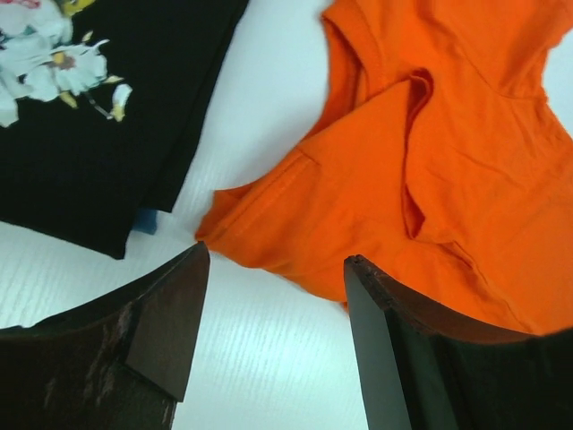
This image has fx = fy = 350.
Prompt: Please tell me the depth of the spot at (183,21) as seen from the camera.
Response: ~6.7 inches

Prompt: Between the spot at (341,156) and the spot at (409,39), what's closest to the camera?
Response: the spot at (341,156)

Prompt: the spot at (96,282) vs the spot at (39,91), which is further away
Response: the spot at (96,282)

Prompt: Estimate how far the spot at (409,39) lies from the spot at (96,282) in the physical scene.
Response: ~11.8 inches

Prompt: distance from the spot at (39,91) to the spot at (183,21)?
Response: ~2.9 inches

